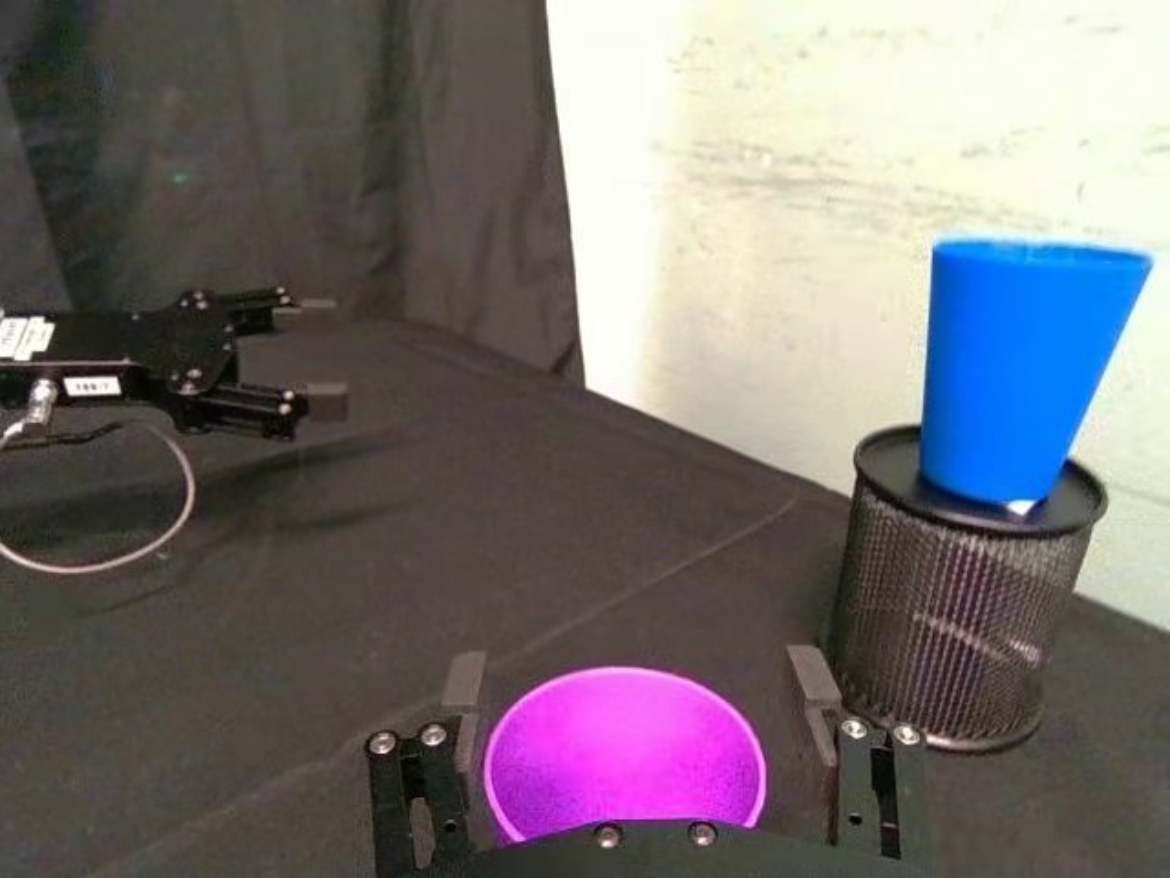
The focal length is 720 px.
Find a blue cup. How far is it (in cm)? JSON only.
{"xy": [1030, 319], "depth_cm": 21.6}
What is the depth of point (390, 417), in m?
0.574
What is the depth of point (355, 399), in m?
0.614
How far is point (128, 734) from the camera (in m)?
0.274
